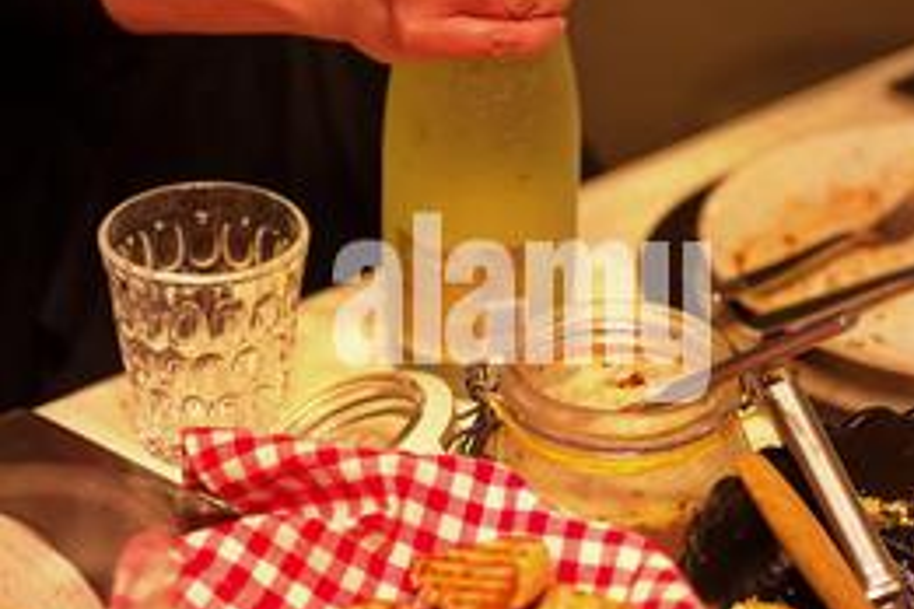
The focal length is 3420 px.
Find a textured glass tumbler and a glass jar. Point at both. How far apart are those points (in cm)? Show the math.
Textured glass tumbler: at (204, 306), depth: about 146.1 cm
Glass jar: at (621, 421), depth: about 134.1 cm
Gap in the image plane: about 18.1 cm
Depth gap = 146.1 - 134.1 = 12.0 cm
Straight-line distance = sqrt(gap in the image plane^2 + depth gap^2) = sqrt(18.1^2 + 12.0^2) = 21.7 cm
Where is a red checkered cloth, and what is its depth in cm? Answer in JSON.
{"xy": [337, 565], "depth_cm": 132.2}
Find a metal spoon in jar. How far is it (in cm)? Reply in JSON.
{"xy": [747, 362], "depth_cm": 137.0}
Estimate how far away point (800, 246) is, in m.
1.664
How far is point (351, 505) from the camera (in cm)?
134.3
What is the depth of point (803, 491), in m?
1.372
